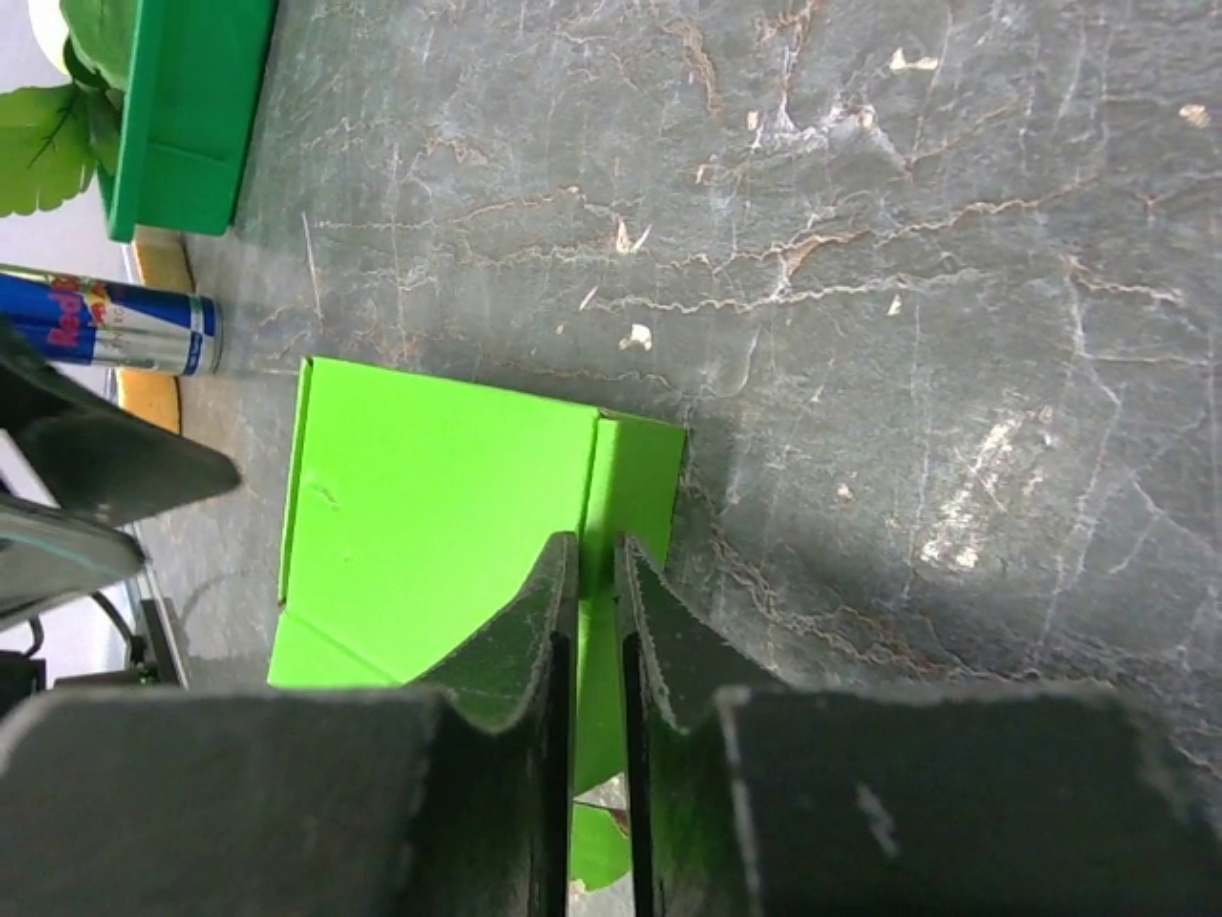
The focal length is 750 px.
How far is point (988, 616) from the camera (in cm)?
11.4
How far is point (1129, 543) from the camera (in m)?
0.100
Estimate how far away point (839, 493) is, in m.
0.134
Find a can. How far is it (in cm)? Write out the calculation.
Position in the image: (90, 323)
Opposite edges: (102, 364), (114, 283)
Span in the image = sqrt((114 - 102)^2 + (364 - 283)^2) = 82 px
Actual span: about 4.8 cm
Depth = focal length * actual span / span in the image = 750 * 4.8 / 82 = 43.9 cm
